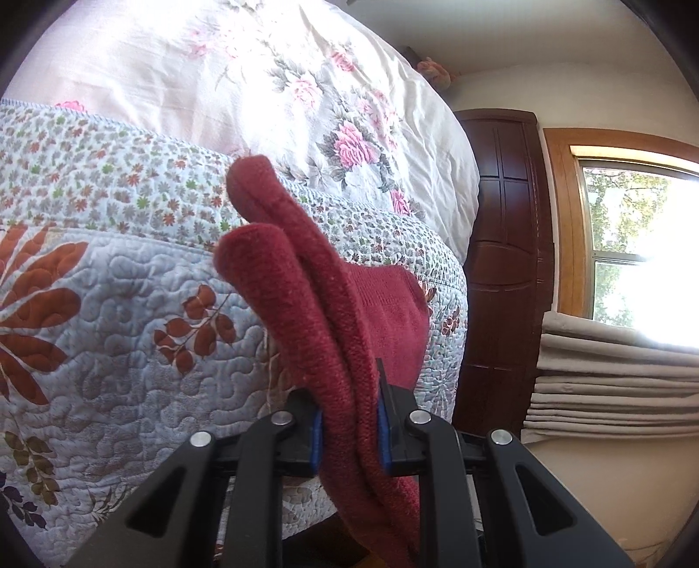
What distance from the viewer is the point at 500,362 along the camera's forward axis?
1031mm

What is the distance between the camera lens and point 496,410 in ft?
3.341

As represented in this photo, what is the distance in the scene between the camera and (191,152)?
251 millimetres

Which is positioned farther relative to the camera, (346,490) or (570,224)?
(570,224)

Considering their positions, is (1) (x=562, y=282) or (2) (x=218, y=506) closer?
(2) (x=218, y=506)

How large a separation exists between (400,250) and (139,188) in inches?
17.12

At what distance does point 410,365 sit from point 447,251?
31.5cm

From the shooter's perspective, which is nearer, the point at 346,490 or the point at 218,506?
the point at 218,506

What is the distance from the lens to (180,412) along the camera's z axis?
7.81 inches

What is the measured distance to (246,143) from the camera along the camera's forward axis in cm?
42.1

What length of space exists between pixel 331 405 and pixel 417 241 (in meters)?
0.485

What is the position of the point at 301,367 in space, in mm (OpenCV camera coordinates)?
(-17, 24, 89)

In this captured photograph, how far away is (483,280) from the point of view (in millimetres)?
1092

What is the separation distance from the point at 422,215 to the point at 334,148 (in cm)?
36.7

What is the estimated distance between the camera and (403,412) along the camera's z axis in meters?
0.084

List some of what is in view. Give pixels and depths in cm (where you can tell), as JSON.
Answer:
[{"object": "red knit garment", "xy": [323, 315]}, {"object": "floral bedsheet", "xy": [261, 88], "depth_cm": 42.7}]

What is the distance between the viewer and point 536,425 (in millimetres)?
842

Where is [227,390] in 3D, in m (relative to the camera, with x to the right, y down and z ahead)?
(-0.119, 0.091, 0.229)
